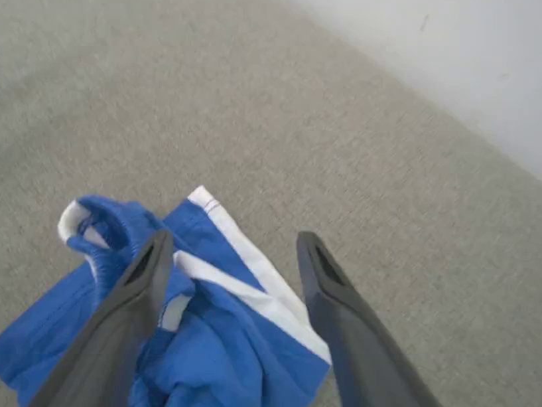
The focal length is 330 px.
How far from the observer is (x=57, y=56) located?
0.29 m

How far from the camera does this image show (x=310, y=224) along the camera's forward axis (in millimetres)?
249

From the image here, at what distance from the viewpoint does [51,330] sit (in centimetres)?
17.9

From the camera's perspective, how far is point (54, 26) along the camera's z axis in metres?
0.30

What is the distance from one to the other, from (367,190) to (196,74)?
189 millimetres

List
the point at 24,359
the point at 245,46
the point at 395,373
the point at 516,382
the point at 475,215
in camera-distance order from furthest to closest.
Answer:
1. the point at 245,46
2. the point at 475,215
3. the point at 516,382
4. the point at 24,359
5. the point at 395,373

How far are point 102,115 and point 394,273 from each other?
0.26 m

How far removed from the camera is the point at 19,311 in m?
0.20

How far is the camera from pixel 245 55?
0.33 m

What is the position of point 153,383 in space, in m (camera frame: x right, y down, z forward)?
(-0.064, 0.099, 0.174)

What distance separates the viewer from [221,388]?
0.17 metres

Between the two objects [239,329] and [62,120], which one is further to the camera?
[62,120]

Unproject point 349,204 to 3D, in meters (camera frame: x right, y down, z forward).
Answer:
(0.060, 0.001, 0.264)

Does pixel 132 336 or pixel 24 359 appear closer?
pixel 132 336

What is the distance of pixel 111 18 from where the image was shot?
0.33m

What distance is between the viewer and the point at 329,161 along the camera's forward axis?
0.28 m

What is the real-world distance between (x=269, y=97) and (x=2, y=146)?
0.23 metres

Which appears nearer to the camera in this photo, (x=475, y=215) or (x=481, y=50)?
(x=475, y=215)

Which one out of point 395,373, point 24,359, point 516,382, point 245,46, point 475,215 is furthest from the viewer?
point 245,46

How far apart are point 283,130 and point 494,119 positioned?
0.871 ft

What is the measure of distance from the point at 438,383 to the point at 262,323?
0.12 metres

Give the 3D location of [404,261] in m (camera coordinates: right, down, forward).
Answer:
(0.095, 0.042, 0.249)

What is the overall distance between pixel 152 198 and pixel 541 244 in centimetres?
31.2
